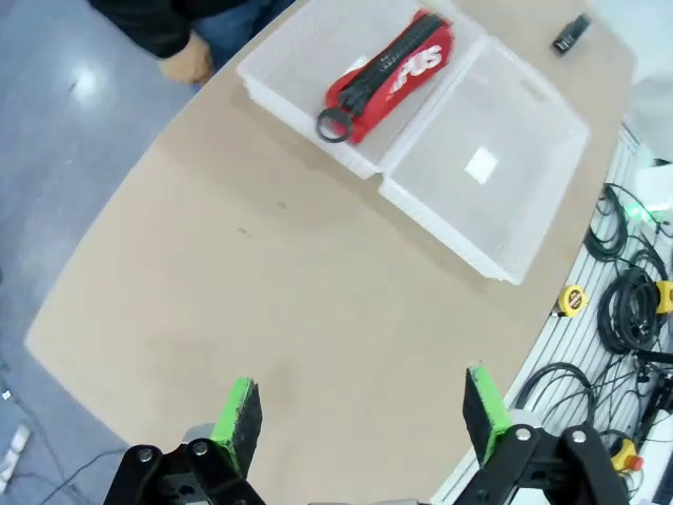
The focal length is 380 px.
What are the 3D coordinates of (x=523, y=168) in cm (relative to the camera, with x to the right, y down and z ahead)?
(28.5, -13.4, 51.9)

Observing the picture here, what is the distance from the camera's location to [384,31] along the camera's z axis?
19.85 inches

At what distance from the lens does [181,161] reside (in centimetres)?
45.1

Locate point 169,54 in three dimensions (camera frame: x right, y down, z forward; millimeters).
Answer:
(-260, -318, 498)

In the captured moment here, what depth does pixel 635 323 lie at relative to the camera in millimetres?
681

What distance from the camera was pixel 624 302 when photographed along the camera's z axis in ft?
2.162

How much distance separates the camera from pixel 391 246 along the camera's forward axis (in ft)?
1.582

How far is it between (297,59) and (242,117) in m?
0.115

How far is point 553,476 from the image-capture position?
91mm

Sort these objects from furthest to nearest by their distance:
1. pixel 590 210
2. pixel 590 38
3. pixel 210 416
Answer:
pixel 590 38 → pixel 590 210 → pixel 210 416

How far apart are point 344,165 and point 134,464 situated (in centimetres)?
43.8

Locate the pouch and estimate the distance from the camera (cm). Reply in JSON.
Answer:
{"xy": [393, 74], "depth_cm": 40.5}

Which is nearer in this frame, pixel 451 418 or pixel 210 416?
pixel 210 416

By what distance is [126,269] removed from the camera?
430mm

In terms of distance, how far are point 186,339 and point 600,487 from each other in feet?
1.461

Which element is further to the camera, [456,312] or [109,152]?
[109,152]

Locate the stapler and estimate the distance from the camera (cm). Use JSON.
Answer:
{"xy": [572, 34], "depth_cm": 52.7}

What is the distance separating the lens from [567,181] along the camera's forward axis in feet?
1.470

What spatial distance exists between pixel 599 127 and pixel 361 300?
557 mm
